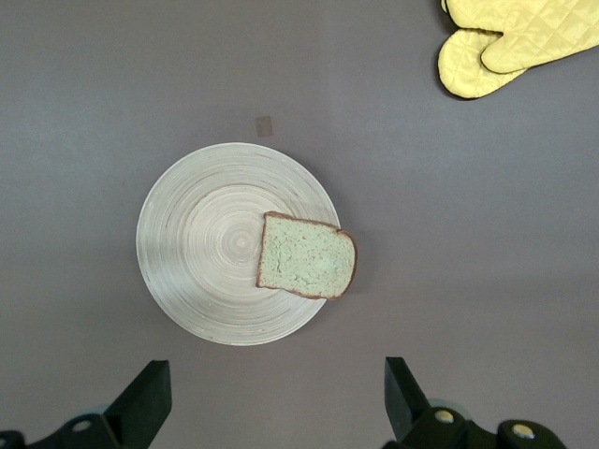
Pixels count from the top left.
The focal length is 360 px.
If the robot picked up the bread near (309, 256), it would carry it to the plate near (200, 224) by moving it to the left in the frame.
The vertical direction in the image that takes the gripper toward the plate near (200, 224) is up.
